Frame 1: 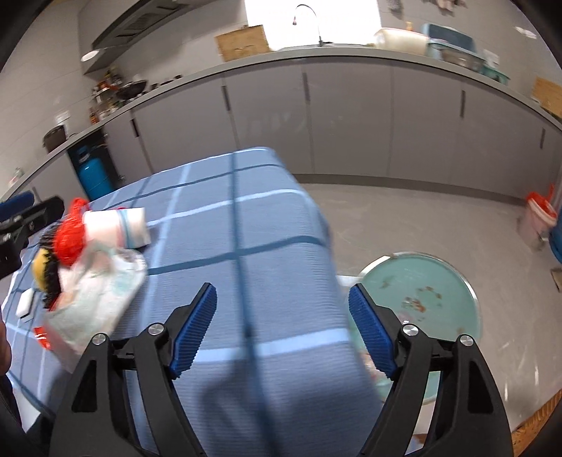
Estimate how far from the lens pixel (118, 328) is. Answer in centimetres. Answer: 15.8
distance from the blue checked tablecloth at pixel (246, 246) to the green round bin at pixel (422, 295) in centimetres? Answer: 32.5
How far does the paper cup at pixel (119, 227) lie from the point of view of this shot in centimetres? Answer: 21.2
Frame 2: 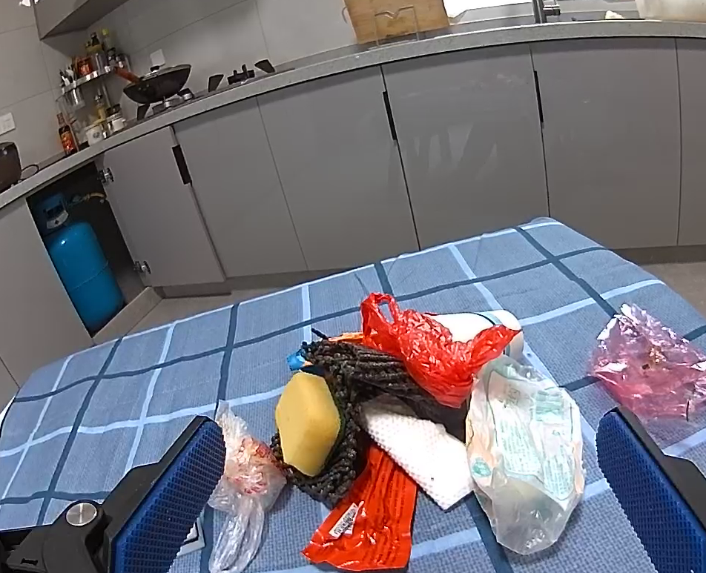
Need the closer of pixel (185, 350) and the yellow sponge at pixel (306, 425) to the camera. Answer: yellow sponge at pixel (306, 425)
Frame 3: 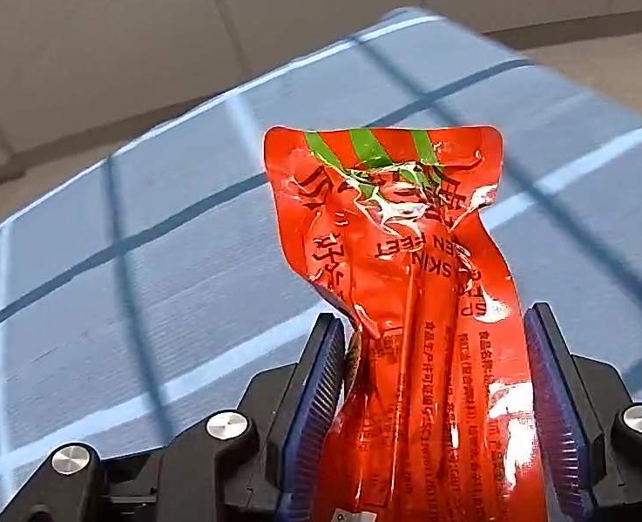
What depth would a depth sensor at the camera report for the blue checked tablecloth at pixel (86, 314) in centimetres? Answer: 28.8
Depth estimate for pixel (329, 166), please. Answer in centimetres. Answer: 14.1
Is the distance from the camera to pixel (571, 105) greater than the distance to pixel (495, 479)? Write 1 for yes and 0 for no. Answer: 1
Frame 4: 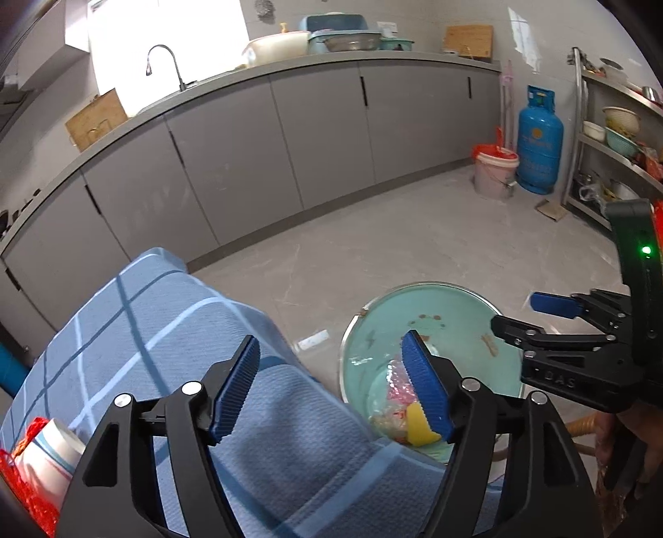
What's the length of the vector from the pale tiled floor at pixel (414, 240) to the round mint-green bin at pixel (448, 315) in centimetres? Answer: 72.2
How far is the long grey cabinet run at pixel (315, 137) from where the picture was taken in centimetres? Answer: 98.9
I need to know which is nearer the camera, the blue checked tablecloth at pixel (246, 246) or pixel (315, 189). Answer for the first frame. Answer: blue checked tablecloth at pixel (246, 246)
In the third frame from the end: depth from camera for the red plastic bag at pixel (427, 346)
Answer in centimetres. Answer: 31.8
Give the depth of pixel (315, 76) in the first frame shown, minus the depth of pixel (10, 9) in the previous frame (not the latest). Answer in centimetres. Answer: -21.8
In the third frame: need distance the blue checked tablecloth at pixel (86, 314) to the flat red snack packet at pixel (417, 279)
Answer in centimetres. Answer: 23.4
